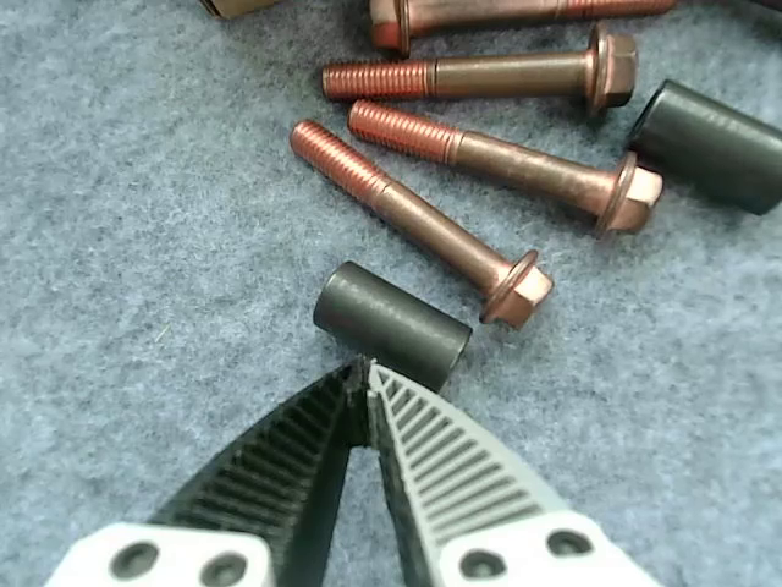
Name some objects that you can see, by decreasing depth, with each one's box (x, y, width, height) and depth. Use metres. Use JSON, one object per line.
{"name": "copper flange bolt", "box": [323, 24, 315, 90], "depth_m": 0.124}
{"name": "black metal cylinder", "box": [314, 262, 158, 129], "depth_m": 0.122}
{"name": "copper flange bolt", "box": [291, 120, 263, 208], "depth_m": 0.119}
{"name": "copper flange bolt", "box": [348, 100, 314, 135], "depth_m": 0.119}
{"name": "black metal cylinder", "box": [629, 81, 153, 134], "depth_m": 0.119}

